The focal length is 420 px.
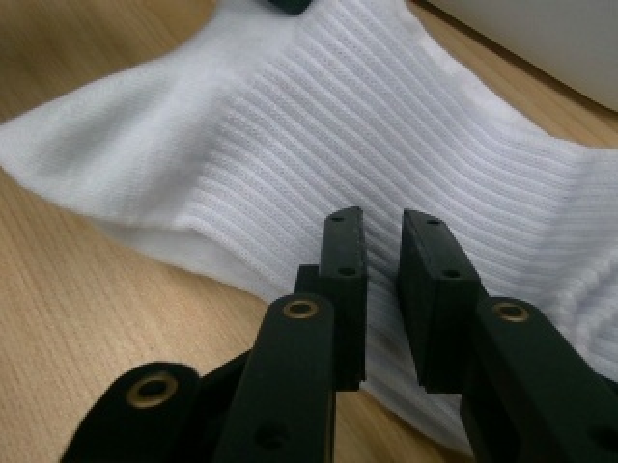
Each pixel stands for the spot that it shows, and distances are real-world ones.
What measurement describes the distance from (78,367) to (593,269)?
131 mm

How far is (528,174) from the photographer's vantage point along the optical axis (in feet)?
0.377

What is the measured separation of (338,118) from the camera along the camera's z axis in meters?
0.115

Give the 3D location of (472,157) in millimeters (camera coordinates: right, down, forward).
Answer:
(49, -22, 122)

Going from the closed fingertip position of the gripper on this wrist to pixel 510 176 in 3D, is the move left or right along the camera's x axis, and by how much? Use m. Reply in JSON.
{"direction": "right", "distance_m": 0.039}

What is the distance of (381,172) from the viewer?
0.378 feet

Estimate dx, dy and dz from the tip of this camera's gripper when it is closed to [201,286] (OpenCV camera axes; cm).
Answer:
(-4.8, 0.9, 0.7)

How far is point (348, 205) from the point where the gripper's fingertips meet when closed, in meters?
0.016

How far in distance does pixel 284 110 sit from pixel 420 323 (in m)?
0.066

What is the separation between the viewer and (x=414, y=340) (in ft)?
0.267

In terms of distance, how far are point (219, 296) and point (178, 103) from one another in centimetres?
5.0

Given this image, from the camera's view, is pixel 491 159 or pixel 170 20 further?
pixel 170 20

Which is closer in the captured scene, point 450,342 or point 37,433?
point 450,342

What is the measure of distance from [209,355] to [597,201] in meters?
0.110

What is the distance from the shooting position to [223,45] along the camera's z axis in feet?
0.377

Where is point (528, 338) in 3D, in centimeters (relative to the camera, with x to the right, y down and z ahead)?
(3.2, 1.6, 5.9)

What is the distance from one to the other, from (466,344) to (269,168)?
6.6 centimetres

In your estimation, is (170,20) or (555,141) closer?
(555,141)

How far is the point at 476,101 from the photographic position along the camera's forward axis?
0.134 metres

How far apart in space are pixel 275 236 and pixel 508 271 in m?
0.059

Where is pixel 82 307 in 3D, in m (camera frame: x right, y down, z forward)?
(-0.063, 0.021, 0.122)

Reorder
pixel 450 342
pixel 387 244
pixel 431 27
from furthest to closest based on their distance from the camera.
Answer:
pixel 431 27
pixel 387 244
pixel 450 342

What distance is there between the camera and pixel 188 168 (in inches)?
4.25

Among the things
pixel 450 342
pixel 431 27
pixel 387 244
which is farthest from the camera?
pixel 431 27

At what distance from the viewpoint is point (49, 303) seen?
124mm

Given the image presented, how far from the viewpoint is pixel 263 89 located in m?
0.108

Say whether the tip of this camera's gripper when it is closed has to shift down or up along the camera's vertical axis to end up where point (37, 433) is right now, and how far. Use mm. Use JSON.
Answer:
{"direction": "down", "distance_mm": 43}
